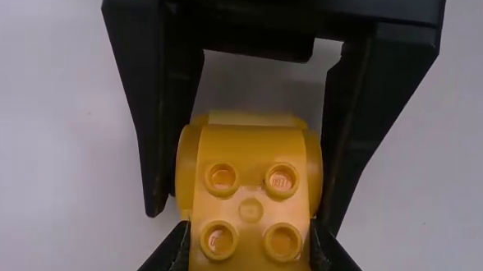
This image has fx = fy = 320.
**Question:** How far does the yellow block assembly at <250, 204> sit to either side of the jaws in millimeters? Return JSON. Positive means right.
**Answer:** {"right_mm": 2}

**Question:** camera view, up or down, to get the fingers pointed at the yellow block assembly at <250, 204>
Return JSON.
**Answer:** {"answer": "up"}

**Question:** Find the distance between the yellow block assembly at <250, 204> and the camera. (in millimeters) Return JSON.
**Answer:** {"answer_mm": 90}

